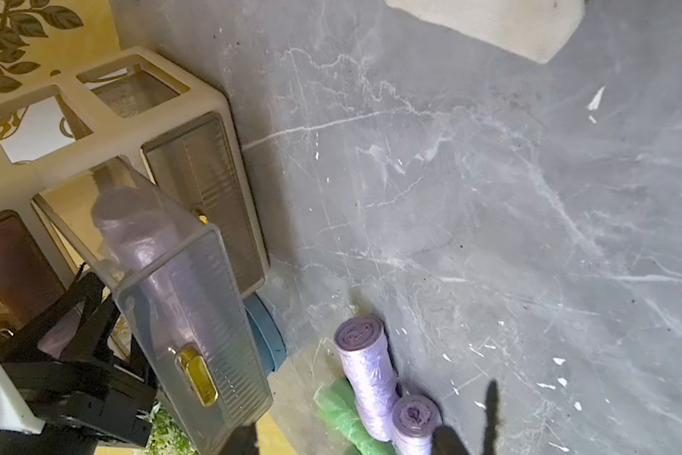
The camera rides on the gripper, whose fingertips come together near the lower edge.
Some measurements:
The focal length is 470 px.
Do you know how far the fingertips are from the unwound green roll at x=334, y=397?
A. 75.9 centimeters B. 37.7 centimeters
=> B
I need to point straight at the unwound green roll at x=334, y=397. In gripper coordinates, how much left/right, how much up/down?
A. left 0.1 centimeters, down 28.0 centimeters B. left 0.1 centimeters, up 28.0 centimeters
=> A
